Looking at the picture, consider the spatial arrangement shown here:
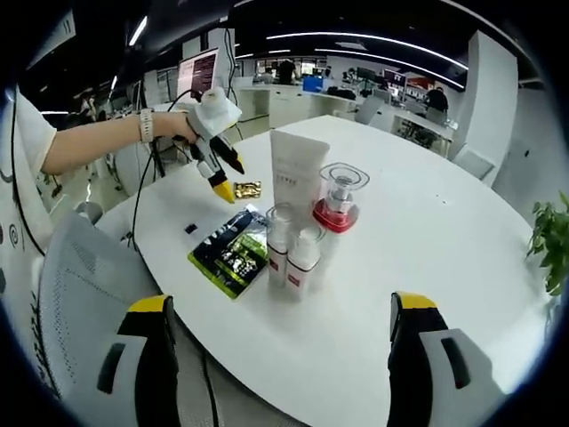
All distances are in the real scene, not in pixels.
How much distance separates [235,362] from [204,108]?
34.6 centimetres

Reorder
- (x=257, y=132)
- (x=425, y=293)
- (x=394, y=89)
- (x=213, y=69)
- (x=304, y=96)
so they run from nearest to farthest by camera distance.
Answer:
(x=425, y=293)
(x=213, y=69)
(x=304, y=96)
(x=257, y=132)
(x=394, y=89)

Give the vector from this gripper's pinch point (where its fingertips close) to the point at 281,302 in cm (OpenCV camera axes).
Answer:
(-1.2, 6.1, 9.9)

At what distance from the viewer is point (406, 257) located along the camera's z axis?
0.273 metres

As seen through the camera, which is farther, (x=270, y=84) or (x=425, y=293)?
(x=270, y=84)

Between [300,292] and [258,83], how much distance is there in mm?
4327

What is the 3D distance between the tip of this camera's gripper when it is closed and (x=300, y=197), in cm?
8.9

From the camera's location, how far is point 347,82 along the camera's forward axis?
13.019ft

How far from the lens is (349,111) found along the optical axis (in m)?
2.496

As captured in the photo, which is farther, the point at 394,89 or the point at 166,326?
the point at 394,89

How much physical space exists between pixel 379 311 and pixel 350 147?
1.919 feet

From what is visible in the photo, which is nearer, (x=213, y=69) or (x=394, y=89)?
(x=213, y=69)

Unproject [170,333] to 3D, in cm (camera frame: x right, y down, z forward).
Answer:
(-5.6, 6.0, 6.8)

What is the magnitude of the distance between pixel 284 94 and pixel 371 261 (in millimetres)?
2779

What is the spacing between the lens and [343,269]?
0.263m

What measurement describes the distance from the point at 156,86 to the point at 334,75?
4.861 m

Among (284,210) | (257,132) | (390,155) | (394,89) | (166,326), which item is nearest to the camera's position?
(166,326)

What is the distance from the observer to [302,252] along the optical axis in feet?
0.541

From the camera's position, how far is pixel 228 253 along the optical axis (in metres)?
0.280

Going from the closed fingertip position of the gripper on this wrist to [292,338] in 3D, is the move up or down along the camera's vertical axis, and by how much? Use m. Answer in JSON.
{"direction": "down", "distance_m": 0.094}

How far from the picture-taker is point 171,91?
11.814 feet

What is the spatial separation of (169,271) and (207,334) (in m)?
0.122

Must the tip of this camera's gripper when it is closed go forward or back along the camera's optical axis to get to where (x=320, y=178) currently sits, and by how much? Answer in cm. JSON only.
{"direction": "forward", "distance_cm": 3.4}

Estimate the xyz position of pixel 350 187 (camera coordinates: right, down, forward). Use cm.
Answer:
(5.4, -2.1, 13.9)

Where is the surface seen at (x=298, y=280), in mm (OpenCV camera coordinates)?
(18, 72, 193)

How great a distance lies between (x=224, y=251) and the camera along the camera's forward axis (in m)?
0.283

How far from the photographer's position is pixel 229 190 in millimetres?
313
